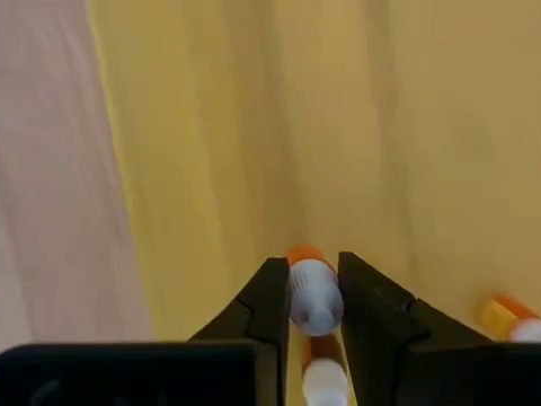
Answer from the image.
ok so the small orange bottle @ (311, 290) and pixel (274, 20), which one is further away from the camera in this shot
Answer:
Pixel (274, 20), by depth.
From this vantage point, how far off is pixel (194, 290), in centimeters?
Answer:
Looks like 16.9 centimeters.
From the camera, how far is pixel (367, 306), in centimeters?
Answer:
7.3 centimeters or so.
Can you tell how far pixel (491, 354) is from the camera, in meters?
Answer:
Approximately 0.039 meters.
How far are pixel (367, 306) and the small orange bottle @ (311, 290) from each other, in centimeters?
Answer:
Best guess: 1.9 centimeters.
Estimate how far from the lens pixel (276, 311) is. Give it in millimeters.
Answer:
Looks like 68 millimeters.
